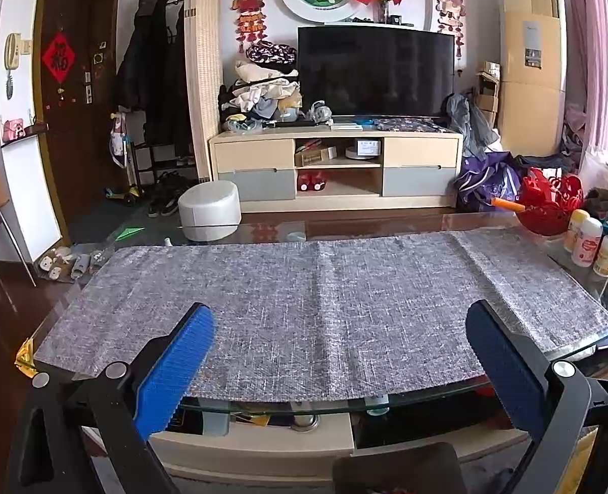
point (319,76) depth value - 1.813 metres
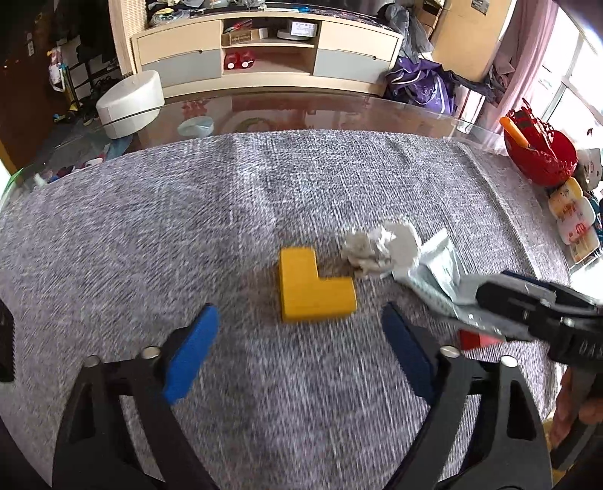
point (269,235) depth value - 0.159 metres
